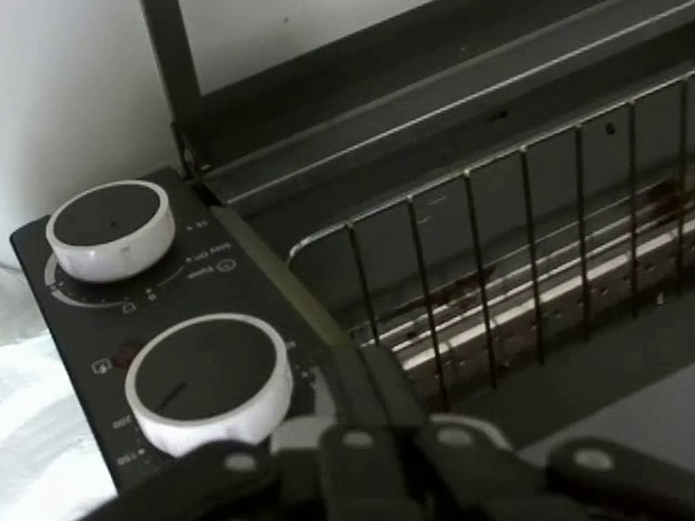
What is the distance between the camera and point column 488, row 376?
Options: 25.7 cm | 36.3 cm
36.3 cm
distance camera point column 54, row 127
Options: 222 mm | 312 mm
312 mm
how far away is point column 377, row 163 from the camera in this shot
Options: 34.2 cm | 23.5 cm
34.2 cm
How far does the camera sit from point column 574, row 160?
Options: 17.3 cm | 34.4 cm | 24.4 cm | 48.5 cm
34.4 cm
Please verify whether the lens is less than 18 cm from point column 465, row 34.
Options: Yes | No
No
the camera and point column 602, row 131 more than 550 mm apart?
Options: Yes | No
No
